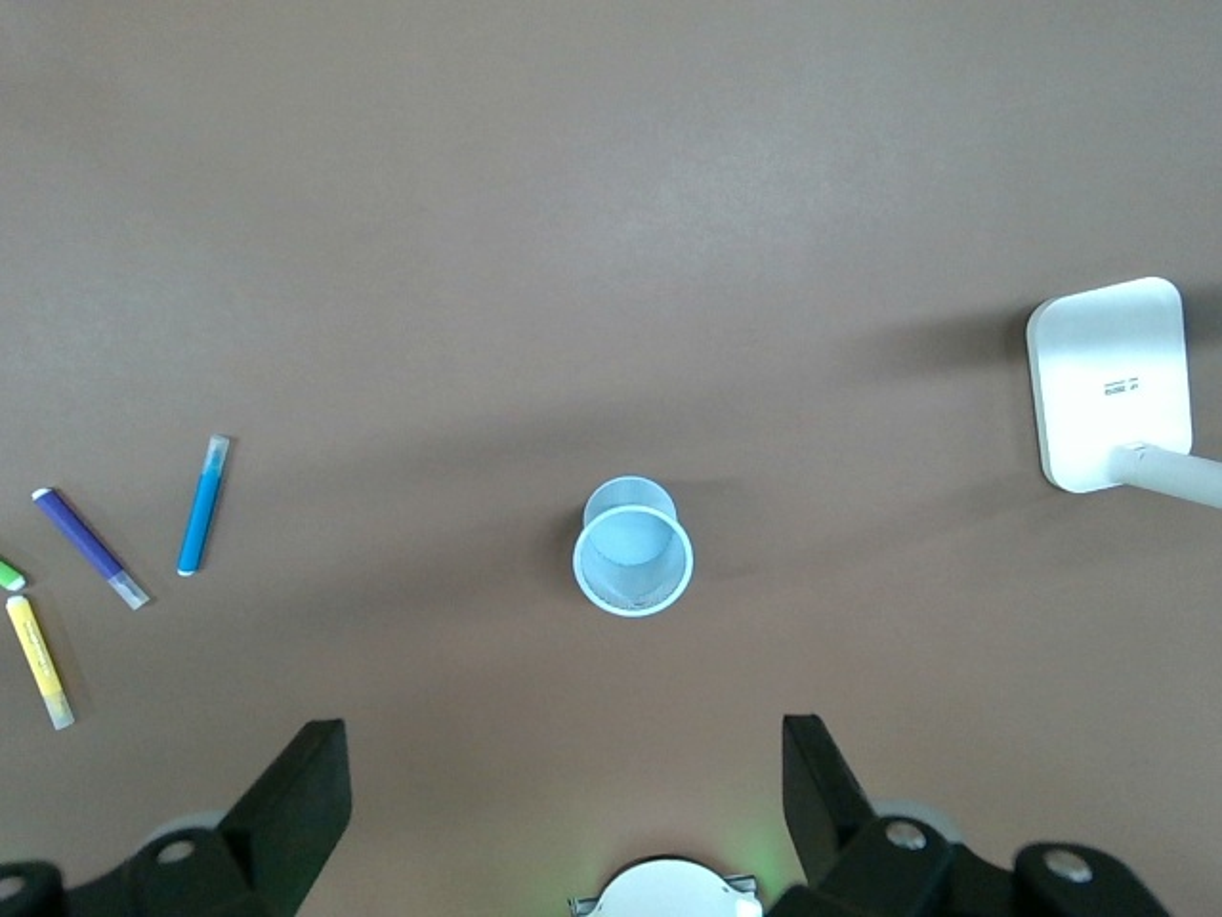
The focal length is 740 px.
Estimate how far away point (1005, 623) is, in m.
0.68
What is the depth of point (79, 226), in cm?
60.5
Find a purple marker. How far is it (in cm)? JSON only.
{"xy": [48, 501], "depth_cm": 64.2}
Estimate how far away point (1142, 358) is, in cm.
61.0
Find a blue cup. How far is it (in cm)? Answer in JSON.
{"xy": [634, 558], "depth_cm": 64.9}
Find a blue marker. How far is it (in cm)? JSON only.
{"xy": [218, 447], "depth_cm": 63.9}
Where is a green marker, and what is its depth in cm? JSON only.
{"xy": [10, 577], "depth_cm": 65.9}
